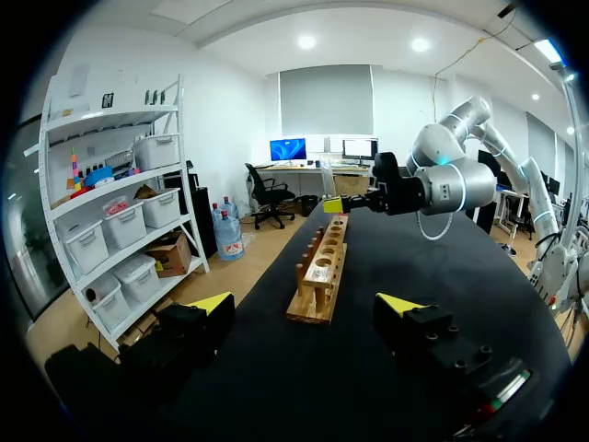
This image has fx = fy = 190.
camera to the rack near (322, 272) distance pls 24.9 cm or so.
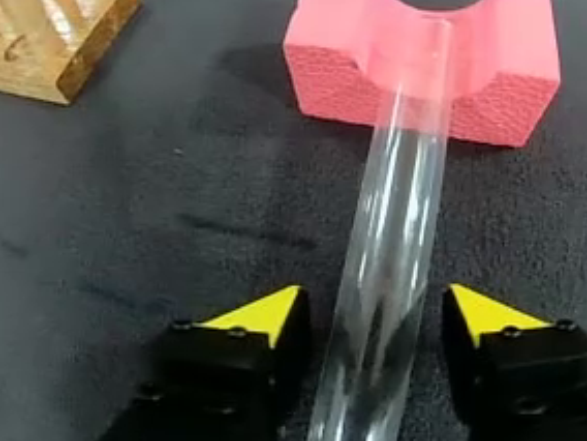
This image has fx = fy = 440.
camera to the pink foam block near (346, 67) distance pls 12.1 cm or so.
